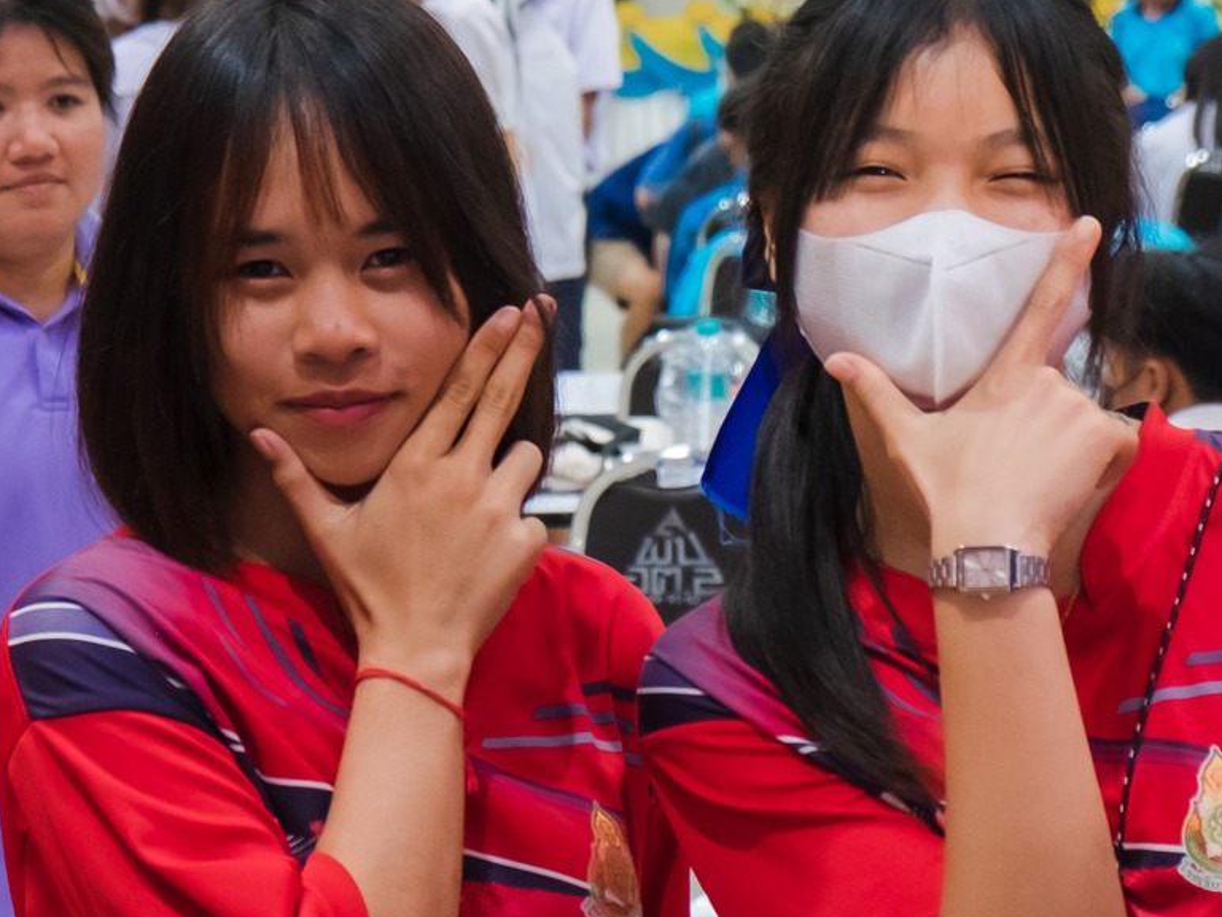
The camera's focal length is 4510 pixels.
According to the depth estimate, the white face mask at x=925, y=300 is 2.11 m from the camera.
